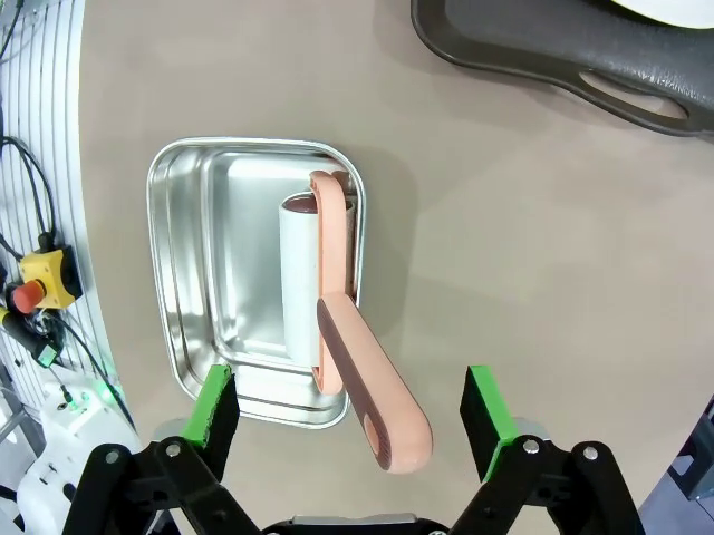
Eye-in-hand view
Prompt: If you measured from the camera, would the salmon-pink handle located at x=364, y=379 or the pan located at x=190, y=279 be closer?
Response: That's the salmon-pink handle.

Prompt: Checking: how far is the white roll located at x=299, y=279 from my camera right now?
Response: It's about 22.9 centimeters away.

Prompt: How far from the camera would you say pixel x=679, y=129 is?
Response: Close to 17.3 centimeters.

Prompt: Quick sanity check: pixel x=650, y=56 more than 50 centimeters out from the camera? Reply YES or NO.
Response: NO.

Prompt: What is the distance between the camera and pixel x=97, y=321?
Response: 52.3 centimeters from the camera.

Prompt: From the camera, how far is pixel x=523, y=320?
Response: Looks like 27.0 centimeters.

